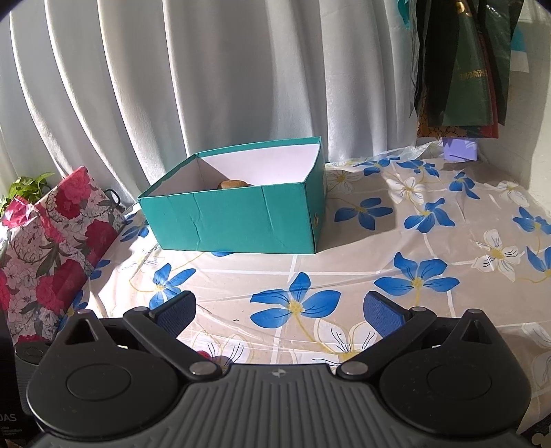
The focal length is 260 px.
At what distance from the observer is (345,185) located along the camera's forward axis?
0.505 meters

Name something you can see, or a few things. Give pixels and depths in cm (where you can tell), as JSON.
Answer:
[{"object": "white curtain", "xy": [206, 86], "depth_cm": 48.6}, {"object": "brown fruit", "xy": [231, 184]}]

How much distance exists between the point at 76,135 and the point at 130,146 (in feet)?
0.636

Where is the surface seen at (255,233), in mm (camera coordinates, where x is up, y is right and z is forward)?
(-1, -32, 360)

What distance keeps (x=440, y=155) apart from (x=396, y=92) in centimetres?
20.6

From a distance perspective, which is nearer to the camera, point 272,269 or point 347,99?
point 272,269

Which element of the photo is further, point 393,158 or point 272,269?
point 393,158

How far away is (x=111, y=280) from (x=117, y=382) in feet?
1.456

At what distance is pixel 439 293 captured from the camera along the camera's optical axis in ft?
0.835

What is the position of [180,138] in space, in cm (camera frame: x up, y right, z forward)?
(22.5, -23.6, 56.0)

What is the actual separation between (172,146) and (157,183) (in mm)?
180

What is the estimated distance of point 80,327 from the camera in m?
0.065

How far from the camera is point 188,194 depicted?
34.5cm

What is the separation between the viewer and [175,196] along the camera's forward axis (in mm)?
353

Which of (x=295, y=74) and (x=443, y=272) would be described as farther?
(x=295, y=74)

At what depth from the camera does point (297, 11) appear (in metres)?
0.401

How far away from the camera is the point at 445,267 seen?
0.282 meters

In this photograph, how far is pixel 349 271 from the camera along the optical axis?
31.8cm
